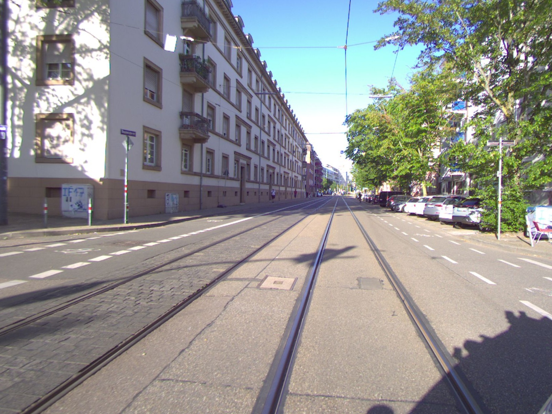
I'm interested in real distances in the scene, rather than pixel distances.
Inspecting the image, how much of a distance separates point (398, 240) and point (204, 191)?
16844 mm

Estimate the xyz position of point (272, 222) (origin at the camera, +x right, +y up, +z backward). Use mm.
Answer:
(-146, -686, -16730)

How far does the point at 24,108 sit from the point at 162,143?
5997 mm

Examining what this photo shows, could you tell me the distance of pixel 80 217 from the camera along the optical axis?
14.8 m

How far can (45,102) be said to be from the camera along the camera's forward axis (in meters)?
15.5

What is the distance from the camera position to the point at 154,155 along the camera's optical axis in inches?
754

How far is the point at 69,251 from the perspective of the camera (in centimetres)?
828

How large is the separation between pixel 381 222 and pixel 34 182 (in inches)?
640

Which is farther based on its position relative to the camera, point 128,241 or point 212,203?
point 212,203

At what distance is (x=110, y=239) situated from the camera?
10418mm

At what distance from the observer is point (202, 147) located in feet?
82.1

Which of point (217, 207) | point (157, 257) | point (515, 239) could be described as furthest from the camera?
point (217, 207)

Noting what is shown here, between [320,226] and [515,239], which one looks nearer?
[515,239]

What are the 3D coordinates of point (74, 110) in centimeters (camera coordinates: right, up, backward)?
(-840, 390, -1528)

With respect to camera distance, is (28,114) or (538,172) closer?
(538,172)

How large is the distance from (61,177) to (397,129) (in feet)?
82.4

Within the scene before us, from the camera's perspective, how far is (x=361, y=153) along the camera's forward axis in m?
44.4

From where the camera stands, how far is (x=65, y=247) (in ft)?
29.3

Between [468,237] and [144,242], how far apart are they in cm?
1133

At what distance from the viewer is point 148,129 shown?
18094 millimetres

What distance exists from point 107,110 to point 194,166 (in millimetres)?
8924

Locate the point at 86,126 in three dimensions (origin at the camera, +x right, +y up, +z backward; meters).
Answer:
(-7.88, 3.26, -15.22)

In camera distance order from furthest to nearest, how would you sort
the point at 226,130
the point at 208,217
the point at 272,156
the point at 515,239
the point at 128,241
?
the point at 272,156 > the point at 226,130 > the point at 208,217 > the point at 515,239 > the point at 128,241
